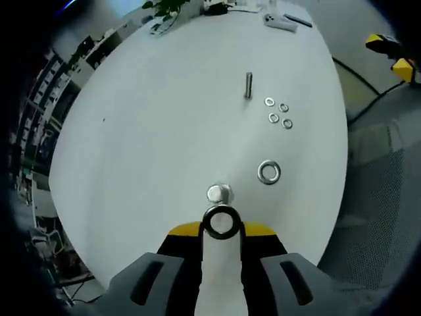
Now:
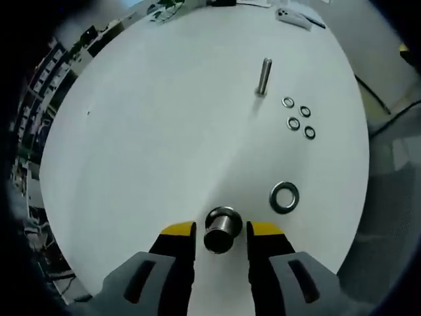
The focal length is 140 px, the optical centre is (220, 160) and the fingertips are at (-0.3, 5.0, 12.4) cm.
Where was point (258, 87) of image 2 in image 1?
[245, 92]
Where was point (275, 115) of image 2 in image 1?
[260, 113]
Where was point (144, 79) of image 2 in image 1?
[150, 88]
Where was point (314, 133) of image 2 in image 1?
[291, 124]
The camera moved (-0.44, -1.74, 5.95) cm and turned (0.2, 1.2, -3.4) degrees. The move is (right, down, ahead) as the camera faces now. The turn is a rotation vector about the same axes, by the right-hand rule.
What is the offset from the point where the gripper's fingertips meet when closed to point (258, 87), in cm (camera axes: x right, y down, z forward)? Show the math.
Match in image 1: (245, 92)
Lens distortion: too large to triangulate
Depth ≈ 16.2 cm
Right of the camera ≈ 5.1 cm
Down from the camera ≈ -9.8 cm
Offset = (right, down, depth) - fingertips = (5.1, -9.8, 16.2) - (-0.3, 5.0, 12.4) = (5.4, -14.8, 3.8) cm
Would the fingertips close on that exact spot? no
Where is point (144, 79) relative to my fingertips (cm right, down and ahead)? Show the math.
Match in image 1: (150, 88)
Lens distortion: too large to triangulate
Depth ≈ 20.8 cm
Right of the camera ≈ -14.8 cm
Down from the camera ≈ -15.9 cm
Offset = (right, down, depth) - fingertips = (-14.8, -15.9, 20.8) - (-0.3, 5.0, 12.4) = (-14.5, -20.9, 8.4) cm
Would the fingertips close on that exact spot? no
